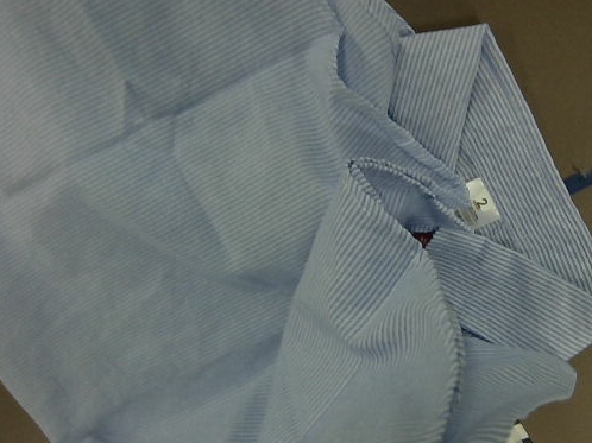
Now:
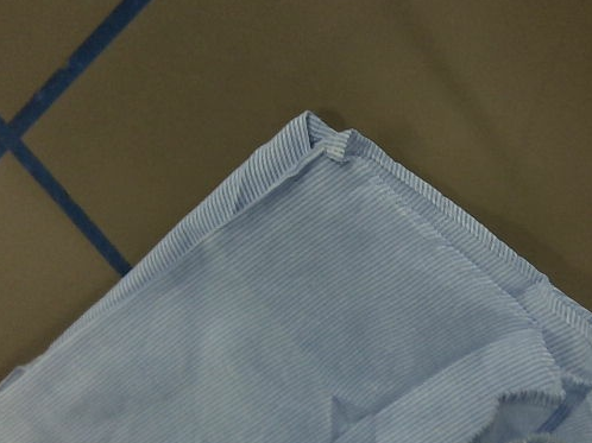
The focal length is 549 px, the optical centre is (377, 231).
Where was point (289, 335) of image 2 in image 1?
[80, 1]
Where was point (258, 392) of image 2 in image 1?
[47, 68]
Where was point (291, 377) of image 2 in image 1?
[83, 54]
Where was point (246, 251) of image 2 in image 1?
out of view
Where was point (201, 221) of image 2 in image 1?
out of view
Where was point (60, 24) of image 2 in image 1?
out of view
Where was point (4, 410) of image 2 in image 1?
out of view
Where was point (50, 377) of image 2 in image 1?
out of view
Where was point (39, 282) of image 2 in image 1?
out of view
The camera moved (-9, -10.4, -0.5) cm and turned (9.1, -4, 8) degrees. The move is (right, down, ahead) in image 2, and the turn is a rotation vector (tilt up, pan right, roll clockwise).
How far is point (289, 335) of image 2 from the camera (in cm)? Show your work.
Same point in image 1: (80, 1)
Lens distortion: small
With the camera's turn undone = (80, 1) rotated by (-9.1, 4, -8) degrees = (119, 140)
Shift in y = 140 − 335 = -195 px
Pixels from centre = 140 − 231 = -91 px
Depth = (focal length × move down − pixels from centre × move ahead) / shift = (549 × (-10.4) − (-91) × (-0.5)) / (-195) = (-5709.6 − 45.5) / (-195) = -5755.1 / (-195) = 29.5 cm
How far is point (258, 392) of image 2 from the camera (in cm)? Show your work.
Same point in image 1: (47, 68)
Lens distortion: small
With the camera's turn undone = (47, 68) rotated by (-9.1, 4, -8) degrees = (93, 205)
Shift in y = 205 − 392 = -187 px
Pixels from centre = 205 − 231 = -26 px
Depth = (focal length × move down − pixels from centre × move ahead) / shift = (549 × (-10.4) − (-26) × (-0.5)) / (-187) = (-5709.6 − 13) / (-187) = -5722.6 / (-187) = 30.6 cm
